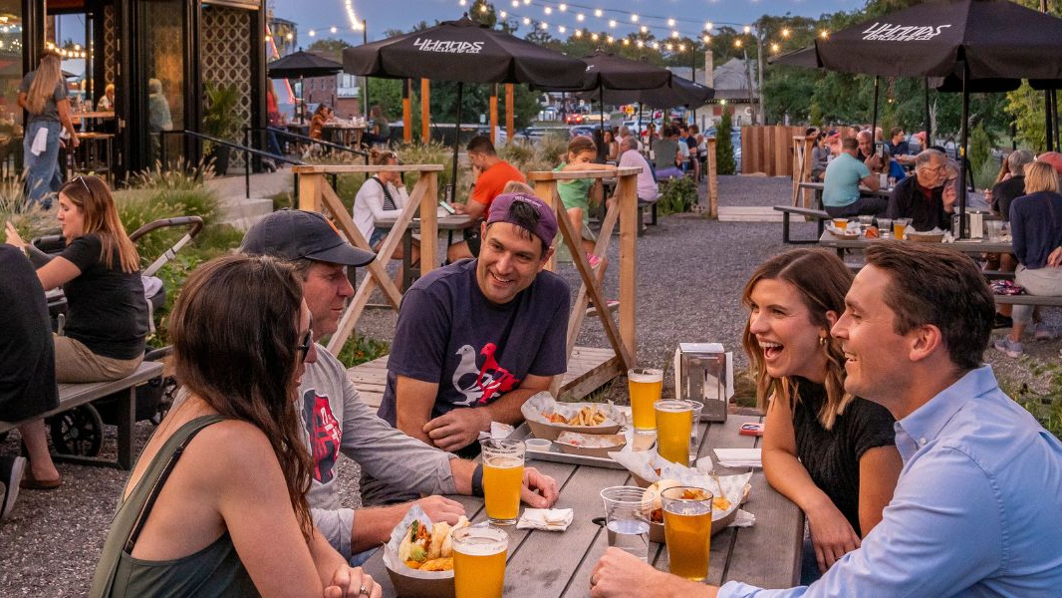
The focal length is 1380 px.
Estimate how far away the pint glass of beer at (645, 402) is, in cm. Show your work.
Endpoints: (645, 368), (641, 430)
Actual size: about 16.4 cm
Size in pixels = sqrt((645 - 641)^2 + (430 - 368)^2) = 62 px
Depth = focal length * actual size / size in pixels = 1380 * 16.4 / 62 = 365.0 cm
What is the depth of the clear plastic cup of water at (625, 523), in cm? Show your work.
Endpoints: (634, 486), (643, 562)
Actual size: about 15.2 cm
Size in pixels = sqrt((643 - 634)^2 + (562 - 486)^2) = 77 px
Depth = focal length * actual size / size in pixels = 1380 * 15.2 / 77 = 272.4 cm
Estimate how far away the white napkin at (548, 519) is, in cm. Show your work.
Endpoints: (518, 519), (574, 519)
Actual size: about 11.7 cm
Size in pixels = 574 - 518 = 56 px
Depth = focal length * actual size / size in pixels = 1380 * 11.7 / 56 = 288.3 cm
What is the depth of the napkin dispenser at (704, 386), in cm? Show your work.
Endpoints: (705, 342), (705, 421)
Actual size: about 23.7 cm
Size in pixels = 421 - 342 = 79 px
Depth = focal length * actual size / size in pixels = 1380 * 23.7 / 79 = 414.0 cm
